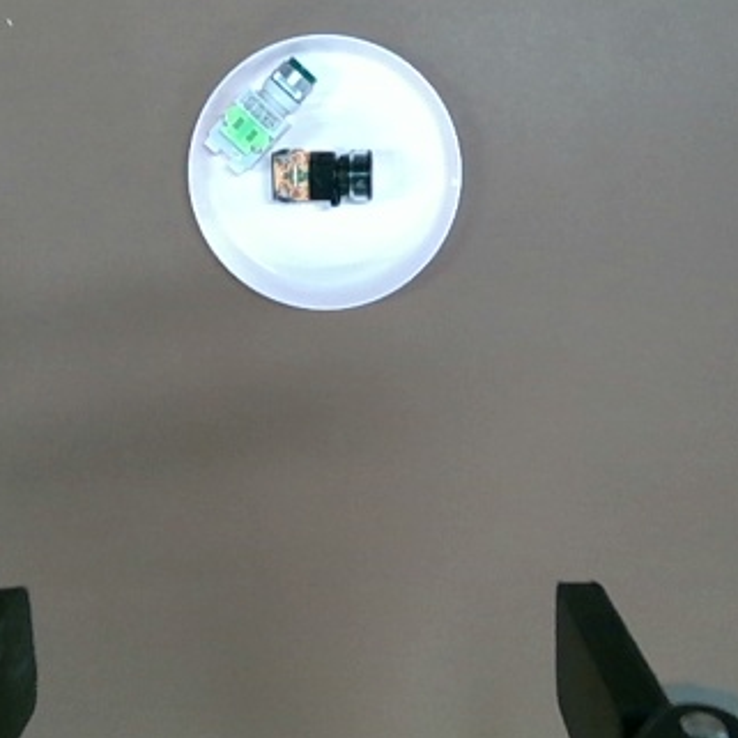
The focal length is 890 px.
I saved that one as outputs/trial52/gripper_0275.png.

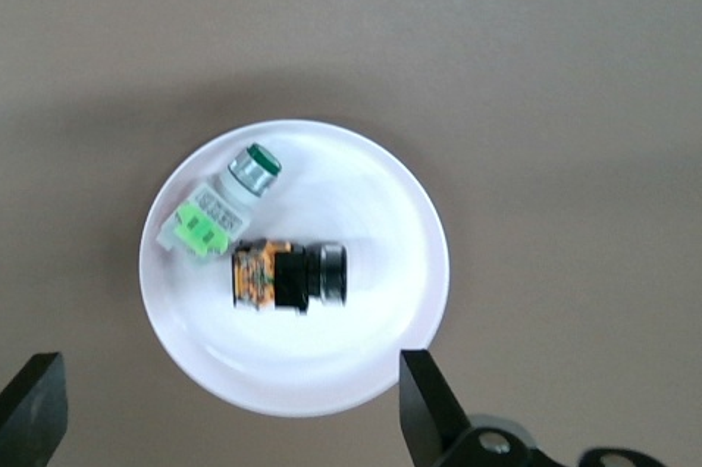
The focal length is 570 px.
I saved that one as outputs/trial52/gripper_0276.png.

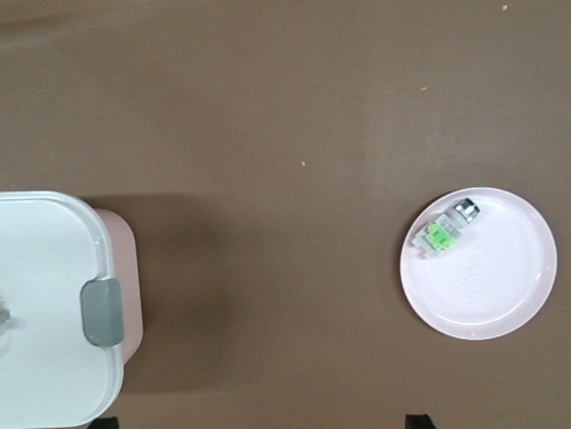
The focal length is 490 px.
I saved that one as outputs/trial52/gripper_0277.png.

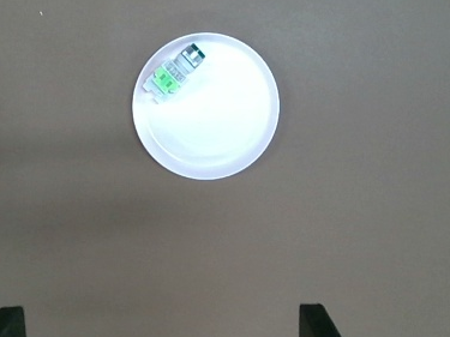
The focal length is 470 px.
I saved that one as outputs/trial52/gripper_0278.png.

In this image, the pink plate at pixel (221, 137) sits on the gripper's right.
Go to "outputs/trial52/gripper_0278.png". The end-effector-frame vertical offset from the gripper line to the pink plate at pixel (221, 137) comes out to 0.02 m up.
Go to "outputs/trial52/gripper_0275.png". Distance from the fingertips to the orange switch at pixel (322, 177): 0.45 m.
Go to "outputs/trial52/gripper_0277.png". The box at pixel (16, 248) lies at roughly 0.46 m from the camera.
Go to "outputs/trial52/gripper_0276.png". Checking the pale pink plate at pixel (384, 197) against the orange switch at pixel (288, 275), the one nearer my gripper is the orange switch.
